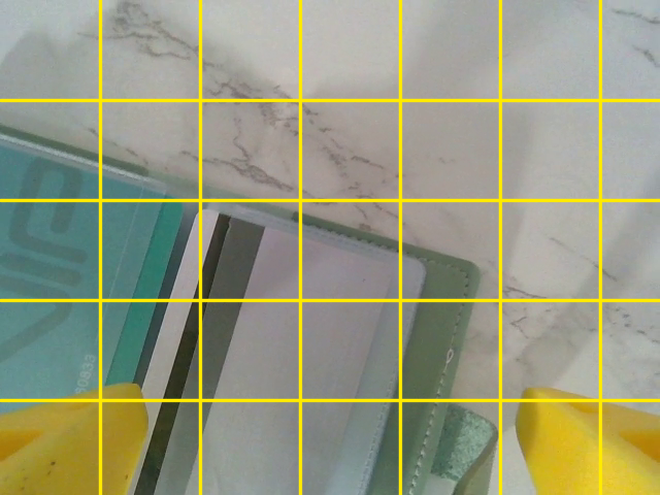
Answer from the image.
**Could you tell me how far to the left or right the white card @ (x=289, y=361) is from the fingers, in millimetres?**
12 left

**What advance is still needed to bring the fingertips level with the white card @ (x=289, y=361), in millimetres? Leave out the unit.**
18

